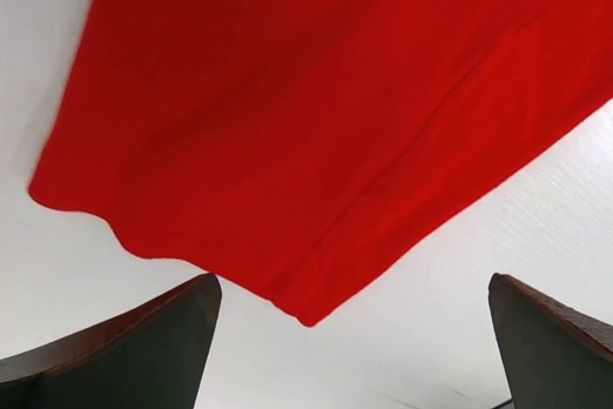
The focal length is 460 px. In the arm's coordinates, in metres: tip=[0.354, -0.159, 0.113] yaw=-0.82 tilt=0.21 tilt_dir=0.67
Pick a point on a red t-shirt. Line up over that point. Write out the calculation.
Red t-shirt: at (368, 95)
Spot straight below the gripper: (351, 144)
Gap right in the image ≈ 0.008 m
Gap up in the image ≈ 0.025 m
Image right, in the arm's axes = (cos(yaw), sin(yaw)) = (cos(-0.82), sin(-0.82)) = (0.682, -0.731)
Image up, in the arm's axes = (-sin(yaw), cos(yaw)) = (0.731, 0.682)
Move = gap right · image right + gap up · image up = 0.008 · (0.682, -0.731) + 0.025 · (0.731, 0.682) = (0.024, 0.011) m
Goal = tip + move = (0.354, -0.159) + (0.024, 0.011) = (0.378, -0.148) m
Distance to move = √(0.024² + 0.011²) = 0.026 m
Lined up already (within 0.02 m)? 0.026 ≥ 0.02, so no
